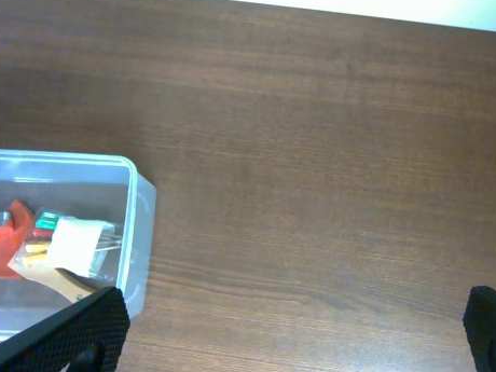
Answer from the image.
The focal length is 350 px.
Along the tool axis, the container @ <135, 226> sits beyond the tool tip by 244 mm.
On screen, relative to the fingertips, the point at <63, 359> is lower.
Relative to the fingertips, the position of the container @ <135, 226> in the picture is higher.
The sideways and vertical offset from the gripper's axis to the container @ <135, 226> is 168 mm to the left and 132 mm down.
